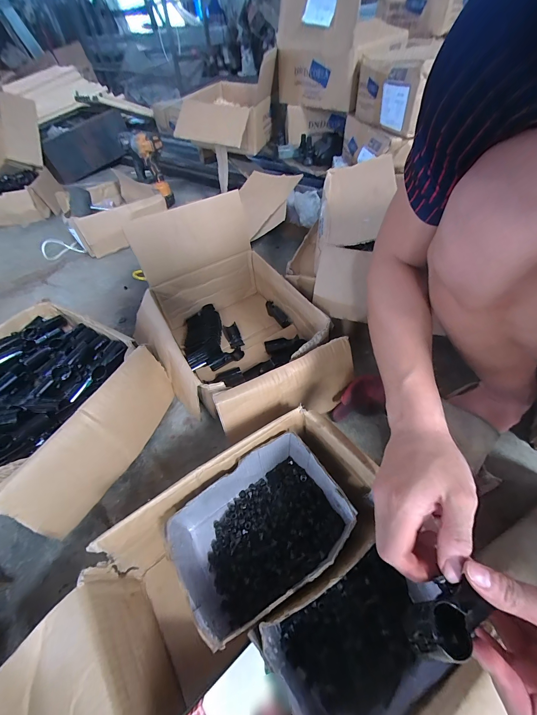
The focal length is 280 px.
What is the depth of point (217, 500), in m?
0.330
